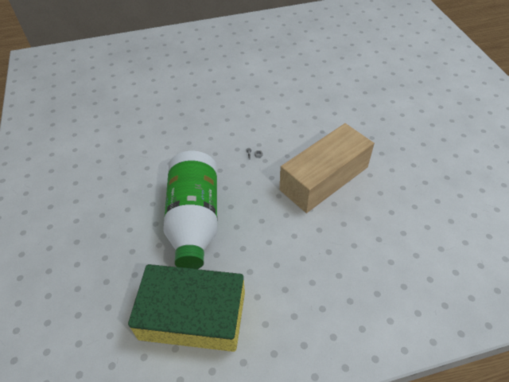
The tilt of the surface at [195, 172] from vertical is 76°.
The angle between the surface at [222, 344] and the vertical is 0°.
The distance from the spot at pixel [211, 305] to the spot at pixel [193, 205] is 4.2 inches.
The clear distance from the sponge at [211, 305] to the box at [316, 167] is 4.8 inches.
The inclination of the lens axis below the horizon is 52°.
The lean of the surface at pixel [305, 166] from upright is 90°.
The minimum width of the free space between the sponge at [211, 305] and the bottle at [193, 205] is 0.3 inches.
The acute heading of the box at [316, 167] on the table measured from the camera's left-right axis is 40°.
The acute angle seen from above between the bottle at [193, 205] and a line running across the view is 87°.
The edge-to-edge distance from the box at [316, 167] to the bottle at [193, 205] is 2.9 inches.
